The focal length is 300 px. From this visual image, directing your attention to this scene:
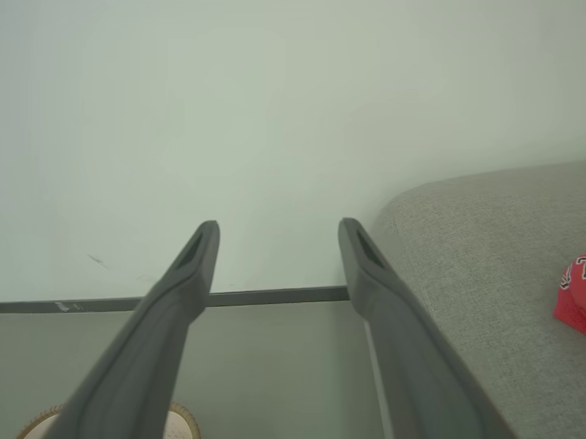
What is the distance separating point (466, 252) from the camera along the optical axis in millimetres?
277

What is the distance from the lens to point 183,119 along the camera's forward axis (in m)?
0.410

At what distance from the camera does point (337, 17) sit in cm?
33.1

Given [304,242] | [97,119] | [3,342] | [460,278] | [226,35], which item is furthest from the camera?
[3,342]

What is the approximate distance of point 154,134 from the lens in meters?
0.426

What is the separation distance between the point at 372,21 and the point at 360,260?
1.120 ft

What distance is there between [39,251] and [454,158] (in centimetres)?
81.1

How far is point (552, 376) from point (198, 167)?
442mm

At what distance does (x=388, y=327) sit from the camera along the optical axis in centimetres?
7.1

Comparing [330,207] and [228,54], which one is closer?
[228,54]

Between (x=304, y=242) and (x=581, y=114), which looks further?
(x=304, y=242)

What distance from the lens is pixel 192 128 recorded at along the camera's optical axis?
0.418 m

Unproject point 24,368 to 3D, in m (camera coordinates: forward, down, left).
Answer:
(0.621, 0.345, 0.614)

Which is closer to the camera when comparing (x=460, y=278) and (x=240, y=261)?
(x=460, y=278)

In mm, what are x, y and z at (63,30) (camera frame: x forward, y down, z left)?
(340, -237, 285)

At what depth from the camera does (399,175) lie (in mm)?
458

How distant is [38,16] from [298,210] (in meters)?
0.437

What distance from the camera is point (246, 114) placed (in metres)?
0.405

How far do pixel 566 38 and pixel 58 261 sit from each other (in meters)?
0.914

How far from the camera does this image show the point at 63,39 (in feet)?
1.133

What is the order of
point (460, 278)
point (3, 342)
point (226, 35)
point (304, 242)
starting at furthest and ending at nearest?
point (3, 342) > point (304, 242) > point (226, 35) > point (460, 278)

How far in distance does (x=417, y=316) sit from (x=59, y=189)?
0.618m

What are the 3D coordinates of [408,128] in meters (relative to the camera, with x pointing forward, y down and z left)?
(0.411, -0.119, -0.152)
